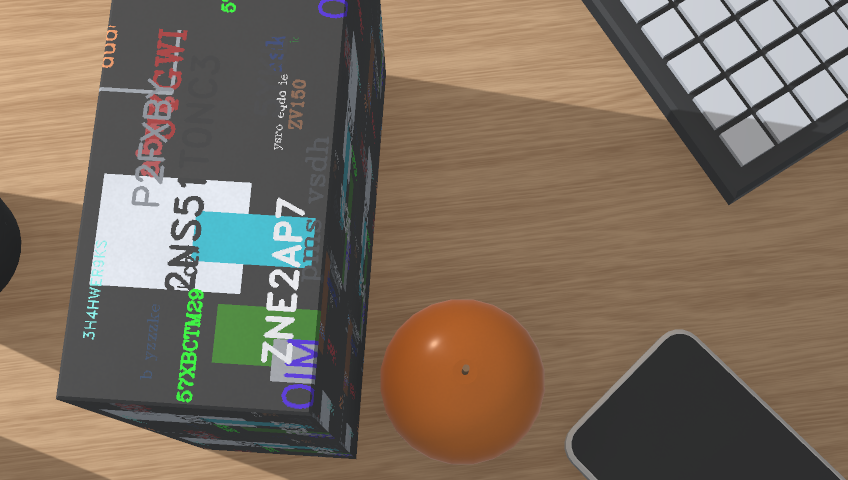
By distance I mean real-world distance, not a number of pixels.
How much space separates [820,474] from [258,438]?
22.7cm

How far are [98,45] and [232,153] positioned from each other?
245 millimetres

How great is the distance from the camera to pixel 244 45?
11.58 inches

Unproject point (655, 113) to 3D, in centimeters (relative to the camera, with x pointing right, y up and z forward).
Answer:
(10.0, 5.5, 49.8)

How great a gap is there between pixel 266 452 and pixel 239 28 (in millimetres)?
212

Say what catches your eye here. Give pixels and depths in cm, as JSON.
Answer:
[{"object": "box", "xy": [230, 224], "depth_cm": 28.3}]

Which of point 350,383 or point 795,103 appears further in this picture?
point 795,103

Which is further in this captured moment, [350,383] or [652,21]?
[652,21]

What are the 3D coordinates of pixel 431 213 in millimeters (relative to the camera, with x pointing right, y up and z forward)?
(3, 11, 487)

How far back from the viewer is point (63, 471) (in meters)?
0.461

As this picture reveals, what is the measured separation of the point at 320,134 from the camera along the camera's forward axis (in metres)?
0.289

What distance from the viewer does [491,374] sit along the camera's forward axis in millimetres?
414

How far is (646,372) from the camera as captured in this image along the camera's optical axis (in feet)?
1.519

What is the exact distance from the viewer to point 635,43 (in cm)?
49.1

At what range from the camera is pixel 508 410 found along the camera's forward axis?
0.415m

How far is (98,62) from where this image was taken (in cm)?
50.3

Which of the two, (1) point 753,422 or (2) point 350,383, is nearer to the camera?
(2) point 350,383

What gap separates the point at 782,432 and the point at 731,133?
0.405ft
